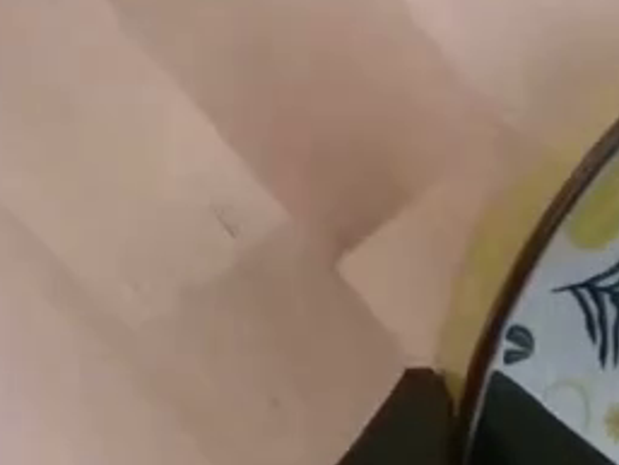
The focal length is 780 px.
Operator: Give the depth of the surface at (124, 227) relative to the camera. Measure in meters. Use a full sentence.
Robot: Relative to the camera, the surface at (124, 227) sits at a depth of 0.185 meters.
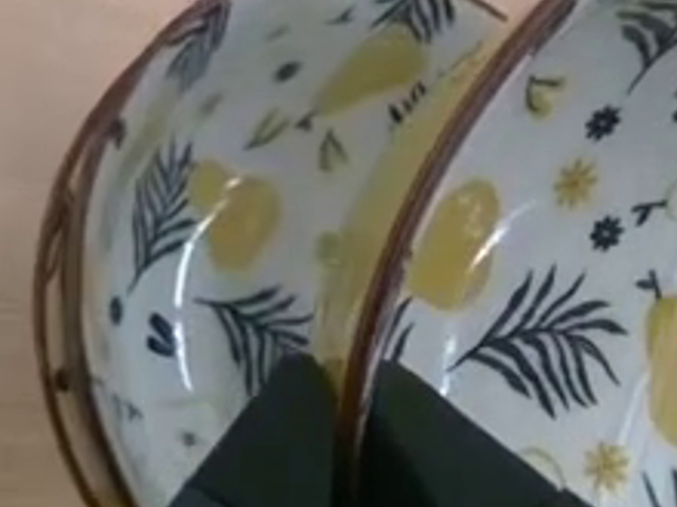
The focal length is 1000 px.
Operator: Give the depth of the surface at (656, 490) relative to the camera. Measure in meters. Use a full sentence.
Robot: Relative to the camera, the surface at (656, 490) sits at a depth of 0.158 meters.
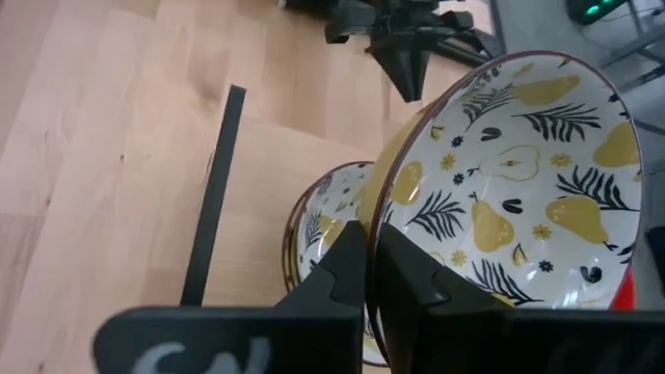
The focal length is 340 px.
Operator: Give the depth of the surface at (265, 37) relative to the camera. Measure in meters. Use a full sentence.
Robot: Relative to the camera, the surface at (265, 37) sits at a depth of 0.522 meters.
